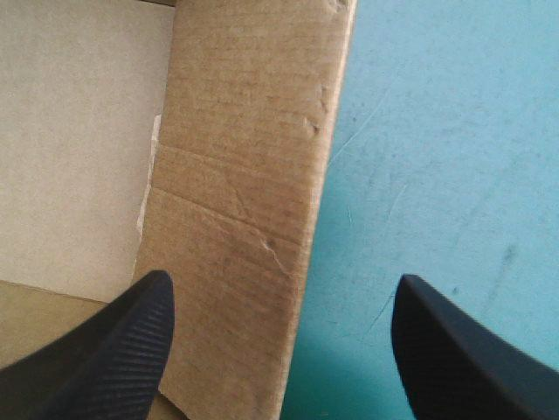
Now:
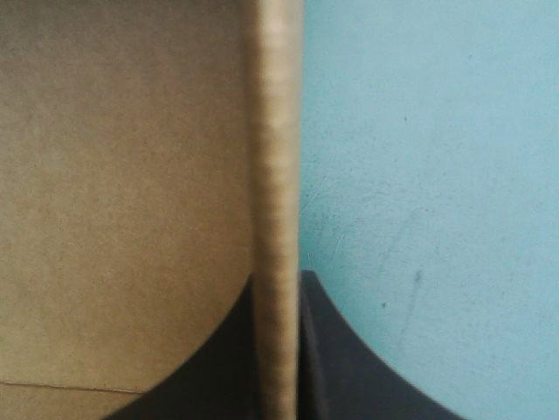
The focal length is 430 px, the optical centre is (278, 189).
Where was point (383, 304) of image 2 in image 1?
[455, 290]
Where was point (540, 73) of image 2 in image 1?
out of view
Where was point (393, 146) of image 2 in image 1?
[501, 45]
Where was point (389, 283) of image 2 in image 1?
[467, 261]
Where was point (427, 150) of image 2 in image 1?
[554, 57]
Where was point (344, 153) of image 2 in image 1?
[420, 52]
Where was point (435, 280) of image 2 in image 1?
[533, 259]
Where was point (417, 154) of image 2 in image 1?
[536, 62]
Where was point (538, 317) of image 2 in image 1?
out of view
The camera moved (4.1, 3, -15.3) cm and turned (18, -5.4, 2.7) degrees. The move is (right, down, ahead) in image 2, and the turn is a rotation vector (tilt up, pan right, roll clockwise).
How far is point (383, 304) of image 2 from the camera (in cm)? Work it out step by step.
Same point in image 1: (455, 290)
Lens distortion: small
Without the rotation = (455, 290) rotated by (-18, 5.4, -2.7) degrees = (543, 448)
Parallax in x = 543 - 383 = 160 px
Pixels from centre = 543 - 278 = 265 px
Depth = (focal length · move right - pixels from centre · move ahead) / parallax = (430 · 4.1 - 265 · (-15.3)) / 160 = (1763 - (-4054.5)) / 160 = 5817.5 / 160 = 36.4 cm
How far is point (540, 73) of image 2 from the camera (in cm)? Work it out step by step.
Same point in image 1: out of view, so can't triangulate
Depth ≈ 40.2 cm
